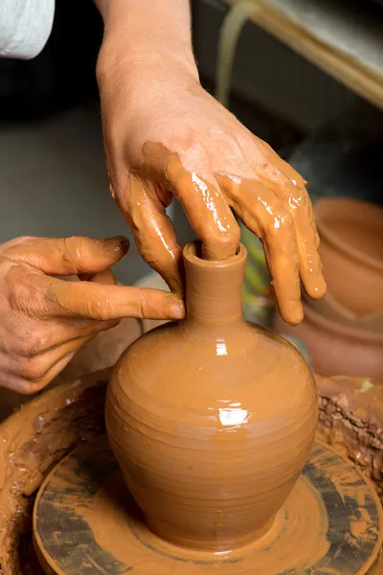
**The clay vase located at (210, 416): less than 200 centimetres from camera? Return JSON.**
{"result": true}

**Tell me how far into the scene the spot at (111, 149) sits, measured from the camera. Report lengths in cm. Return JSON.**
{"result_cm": 75.8}

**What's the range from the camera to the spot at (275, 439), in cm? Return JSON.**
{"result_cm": 72.4}

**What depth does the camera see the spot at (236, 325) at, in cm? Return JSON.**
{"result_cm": 73.8}

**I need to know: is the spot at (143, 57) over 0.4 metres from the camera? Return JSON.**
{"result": true}

